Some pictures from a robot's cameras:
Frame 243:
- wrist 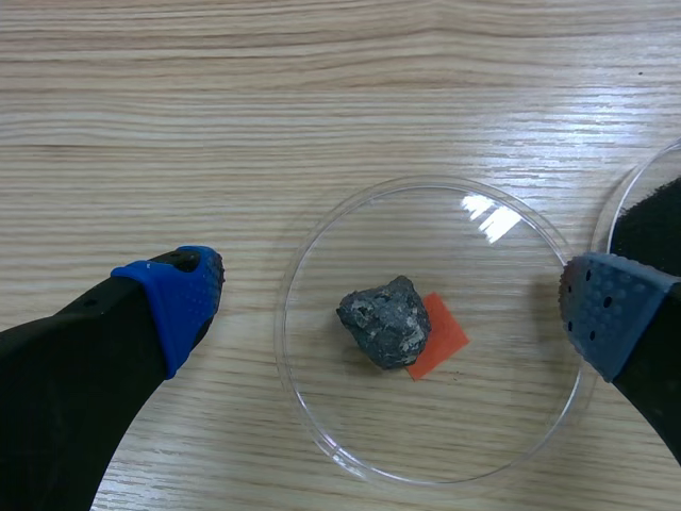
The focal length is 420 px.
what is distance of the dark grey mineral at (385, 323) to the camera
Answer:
Maybe 11.4 centimetres.
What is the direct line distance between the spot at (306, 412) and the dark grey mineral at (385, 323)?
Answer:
Roughly 4.2 centimetres.
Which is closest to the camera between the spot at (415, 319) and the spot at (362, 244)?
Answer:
That would be the spot at (415, 319).
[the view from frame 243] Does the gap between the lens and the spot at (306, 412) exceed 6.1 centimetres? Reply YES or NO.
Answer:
YES
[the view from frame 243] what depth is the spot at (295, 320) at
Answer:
Approximately 13.5 centimetres.
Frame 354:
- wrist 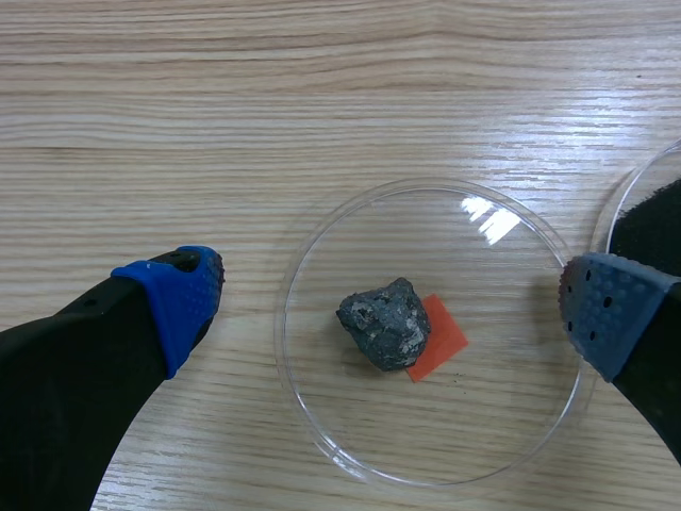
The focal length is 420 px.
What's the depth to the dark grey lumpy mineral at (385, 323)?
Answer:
The dark grey lumpy mineral at (385, 323) sits about 11.5 centimetres away.
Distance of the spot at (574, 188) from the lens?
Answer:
It's roughly 12.9 centimetres from the lens.
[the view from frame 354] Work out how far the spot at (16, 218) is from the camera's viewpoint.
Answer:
Around 15.3 centimetres.
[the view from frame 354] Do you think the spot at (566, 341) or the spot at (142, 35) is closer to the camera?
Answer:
I'd say the spot at (566, 341).
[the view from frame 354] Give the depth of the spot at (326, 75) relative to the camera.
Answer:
I'd estimate 14.3 centimetres.
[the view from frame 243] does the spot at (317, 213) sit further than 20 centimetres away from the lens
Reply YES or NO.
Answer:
NO
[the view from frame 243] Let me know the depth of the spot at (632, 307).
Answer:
Roughly 8.2 centimetres from the viewpoint.
